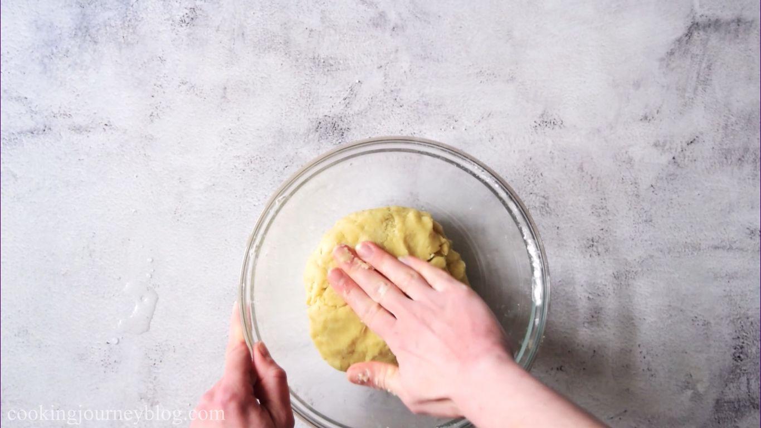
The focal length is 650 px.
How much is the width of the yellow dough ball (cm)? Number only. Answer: 15.5
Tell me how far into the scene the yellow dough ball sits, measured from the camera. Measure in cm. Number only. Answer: 58.6
